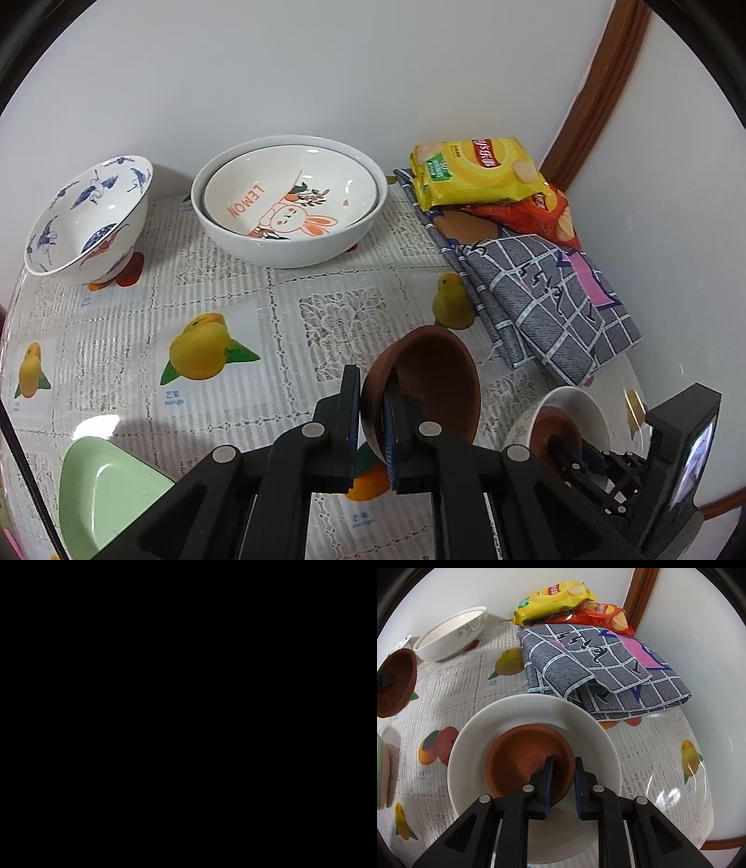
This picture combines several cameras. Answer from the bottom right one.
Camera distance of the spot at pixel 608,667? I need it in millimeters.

189mm

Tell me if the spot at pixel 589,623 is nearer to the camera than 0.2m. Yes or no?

No

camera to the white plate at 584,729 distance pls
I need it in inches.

4.4in

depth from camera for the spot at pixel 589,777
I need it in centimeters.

8.9cm

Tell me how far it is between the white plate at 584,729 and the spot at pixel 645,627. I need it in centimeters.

49.1cm

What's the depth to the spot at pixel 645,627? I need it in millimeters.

347mm

